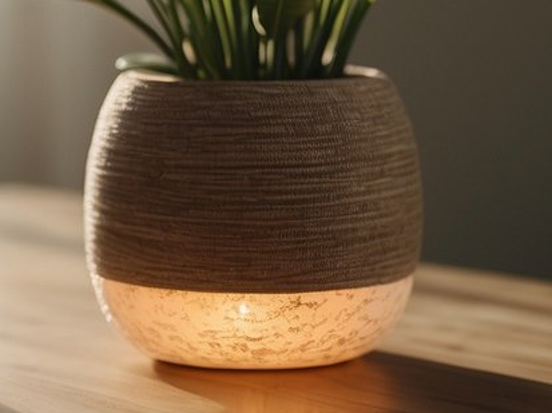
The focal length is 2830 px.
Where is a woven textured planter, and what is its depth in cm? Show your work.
Position in the image: (251, 215)
Edges: (86, 215), (420, 219)
Apparent size = sqrt((420 - 86)**2 + (219 - 215)**2) = 334 px
Physical size ~ 14.0 cm
Distance = focal length * physical size / apparent size = 2830 * 14.0 / 334 = 118.6 cm
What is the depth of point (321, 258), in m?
1.176
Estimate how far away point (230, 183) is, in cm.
117.3
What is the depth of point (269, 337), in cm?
118.8
